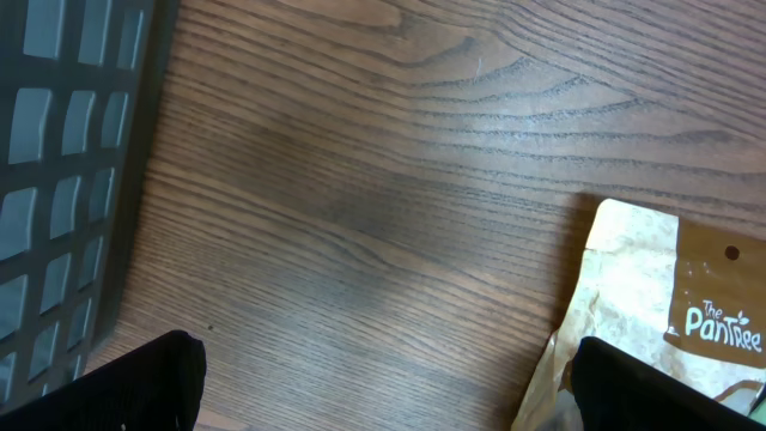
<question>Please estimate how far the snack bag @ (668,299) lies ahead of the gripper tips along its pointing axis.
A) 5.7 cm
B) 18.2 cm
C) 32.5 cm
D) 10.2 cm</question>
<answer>D</answer>
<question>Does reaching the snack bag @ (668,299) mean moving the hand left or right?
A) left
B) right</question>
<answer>B</answer>
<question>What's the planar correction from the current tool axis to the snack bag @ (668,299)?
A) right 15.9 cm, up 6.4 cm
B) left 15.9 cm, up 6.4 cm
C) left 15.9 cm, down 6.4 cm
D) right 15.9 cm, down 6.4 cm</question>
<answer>D</answer>
